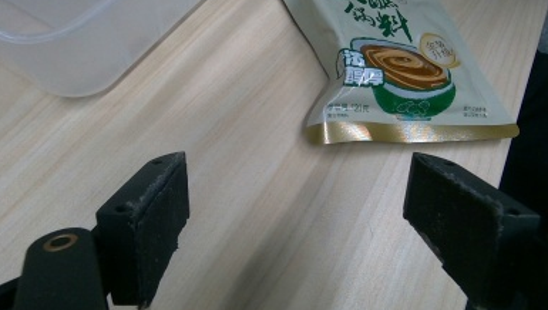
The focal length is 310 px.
Distance of the spot at (268, 279) from camera < 5.7 centimetres?
No.
Which lies at a shorter distance from the camera: the bin at (76, 30) or the pouch at (396, 60)?
The bin.
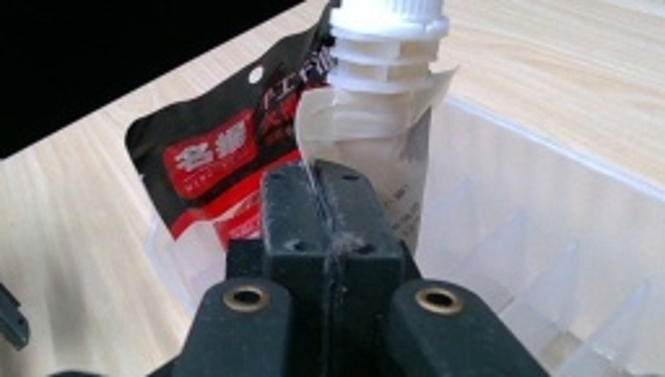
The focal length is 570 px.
Distance of the red-and-black sachet at (224, 154) from camera < 20 centimetres?
No.
Which lies at a shorter distance from the camera: the spot at (237, 175) or the spot at (123, 258)?
The spot at (237, 175).
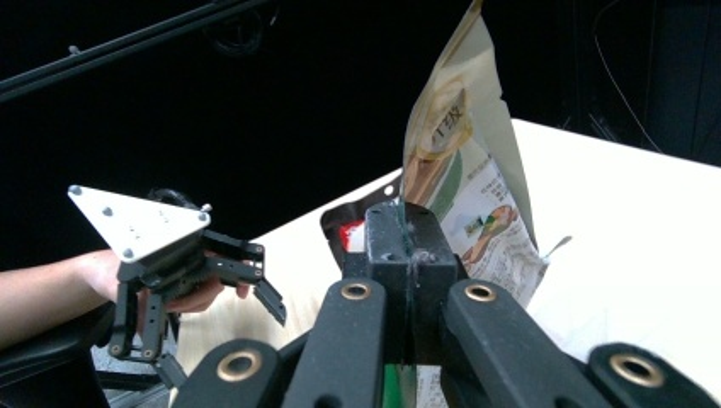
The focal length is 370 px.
Distance of the pouch at (463, 160) from camera < 30 centimetres?
Yes.
Which lies at a shorter distance from the camera: the spot at (580, 165) or the spot at (606, 381)?
The spot at (606, 381).
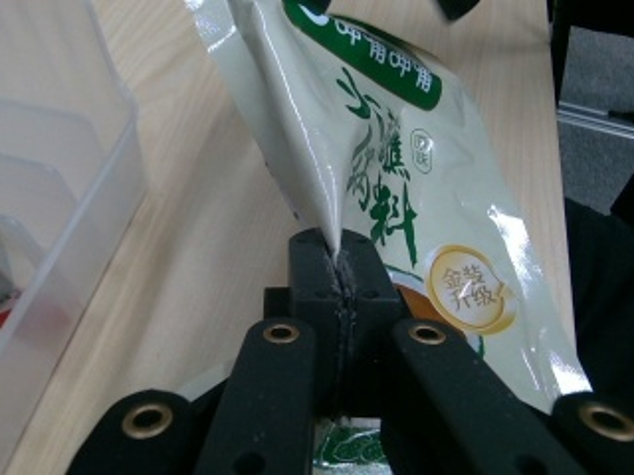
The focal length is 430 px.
Distance of the cream pouch at (405, 149) from camera < 7 centimetres?
No.
Which lies at a shorter distance from the camera: the spot at (316, 173) or the spot at (84, 119)?
The spot at (316, 173).
